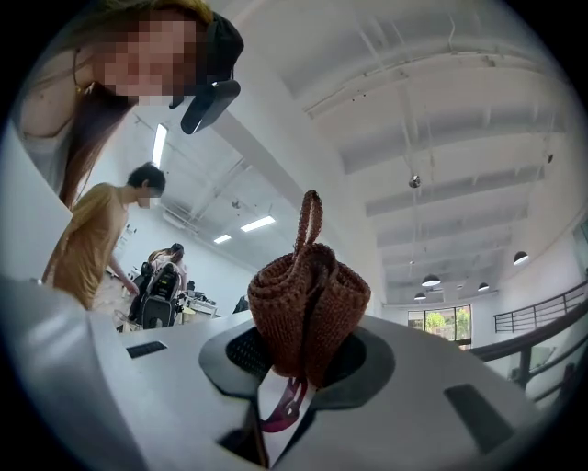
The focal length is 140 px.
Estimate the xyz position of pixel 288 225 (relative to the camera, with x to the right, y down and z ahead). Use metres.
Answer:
(-0.301, -0.398, 4.426)

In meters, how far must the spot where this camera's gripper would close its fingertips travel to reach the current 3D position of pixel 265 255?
6.870

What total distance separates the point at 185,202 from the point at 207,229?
4.890 ft

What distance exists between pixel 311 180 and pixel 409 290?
6716mm

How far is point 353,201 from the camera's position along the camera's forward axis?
8.326 feet

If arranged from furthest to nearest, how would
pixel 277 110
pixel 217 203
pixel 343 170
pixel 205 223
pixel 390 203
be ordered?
pixel 205 223, pixel 217 203, pixel 390 203, pixel 343 170, pixel 277 110

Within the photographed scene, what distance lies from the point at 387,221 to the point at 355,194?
1388 millimetres

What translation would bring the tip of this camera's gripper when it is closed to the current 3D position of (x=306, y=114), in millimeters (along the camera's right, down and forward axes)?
(131, -1774, 1456)

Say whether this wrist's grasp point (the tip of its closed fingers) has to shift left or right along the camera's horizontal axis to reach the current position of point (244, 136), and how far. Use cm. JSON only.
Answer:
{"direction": "left", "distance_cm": 39.0}

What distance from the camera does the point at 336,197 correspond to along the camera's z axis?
189.2 centimetres

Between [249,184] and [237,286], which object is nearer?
[249,184]

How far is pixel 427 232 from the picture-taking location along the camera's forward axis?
119.94 inches

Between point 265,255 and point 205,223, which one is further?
point 265,255

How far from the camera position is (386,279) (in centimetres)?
557.4

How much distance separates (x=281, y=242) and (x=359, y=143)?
13.957 feet

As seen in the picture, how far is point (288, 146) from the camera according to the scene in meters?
1.171

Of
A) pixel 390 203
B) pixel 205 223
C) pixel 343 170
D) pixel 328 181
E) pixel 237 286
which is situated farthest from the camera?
pixel 237 286

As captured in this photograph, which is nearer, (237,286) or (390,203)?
(390,203)

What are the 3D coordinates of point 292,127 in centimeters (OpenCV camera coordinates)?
(-5.2, -120.0, 127.6)

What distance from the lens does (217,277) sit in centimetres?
557.4

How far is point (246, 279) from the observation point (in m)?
6.564

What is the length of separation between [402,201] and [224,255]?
22.576 feet

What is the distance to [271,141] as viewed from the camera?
1.007 meters

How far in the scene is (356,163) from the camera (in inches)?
87.95

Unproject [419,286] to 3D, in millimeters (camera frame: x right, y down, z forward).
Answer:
(5311, 2099, 4750)

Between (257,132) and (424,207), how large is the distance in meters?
3.611

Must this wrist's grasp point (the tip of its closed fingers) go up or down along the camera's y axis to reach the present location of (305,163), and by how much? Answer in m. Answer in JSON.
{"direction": "up", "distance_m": 0.844}
